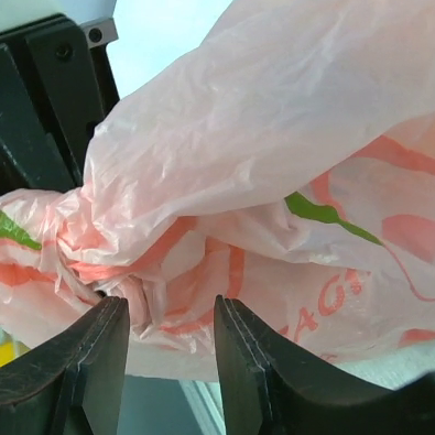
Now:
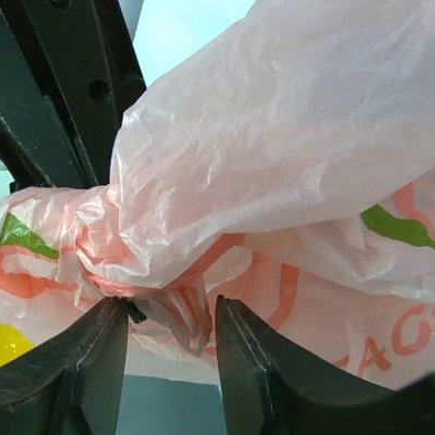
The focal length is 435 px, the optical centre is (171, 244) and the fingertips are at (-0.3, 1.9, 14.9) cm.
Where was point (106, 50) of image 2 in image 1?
[100, 96]
